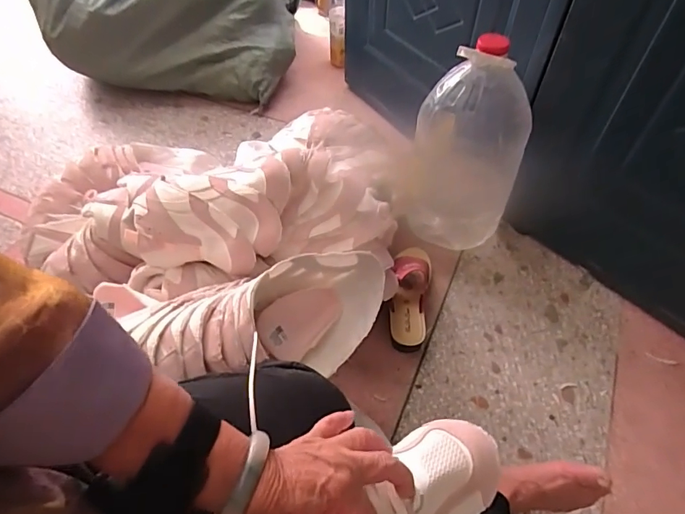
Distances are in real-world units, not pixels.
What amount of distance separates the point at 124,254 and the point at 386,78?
0.798m

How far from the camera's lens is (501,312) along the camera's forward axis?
0.888 meters

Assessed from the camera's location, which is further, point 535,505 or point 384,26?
point 384,26

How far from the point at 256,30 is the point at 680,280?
3.803 ft

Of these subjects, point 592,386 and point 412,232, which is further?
point 412,232

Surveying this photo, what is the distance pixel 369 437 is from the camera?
0.363 m

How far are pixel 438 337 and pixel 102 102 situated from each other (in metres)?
1.143

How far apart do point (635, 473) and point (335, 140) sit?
0.828 m

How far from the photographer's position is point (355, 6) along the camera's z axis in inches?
48.23

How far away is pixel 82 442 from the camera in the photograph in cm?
25.6

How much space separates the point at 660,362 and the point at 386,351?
490 millimetres

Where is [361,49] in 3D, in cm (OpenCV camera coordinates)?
(4.9, -54.3, 119.5)

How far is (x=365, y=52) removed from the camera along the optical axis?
118.6 centimetres

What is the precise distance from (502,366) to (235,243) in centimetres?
51.5

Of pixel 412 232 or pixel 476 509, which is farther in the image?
pixel 412 232

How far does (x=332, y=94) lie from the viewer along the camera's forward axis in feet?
4.477

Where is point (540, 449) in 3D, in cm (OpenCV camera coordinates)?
(31.7, 30.9, 73.2)

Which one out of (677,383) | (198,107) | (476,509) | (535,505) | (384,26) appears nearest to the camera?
(476,509)

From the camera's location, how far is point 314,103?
1.372 metres

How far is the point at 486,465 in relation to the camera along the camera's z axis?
388mm

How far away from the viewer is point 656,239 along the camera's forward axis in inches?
33.56

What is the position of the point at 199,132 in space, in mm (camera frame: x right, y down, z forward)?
(-383, -335, 1225)

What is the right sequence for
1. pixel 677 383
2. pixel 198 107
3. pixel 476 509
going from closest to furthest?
pixel 476 509 < pixel 677 383 < pixel 198 107
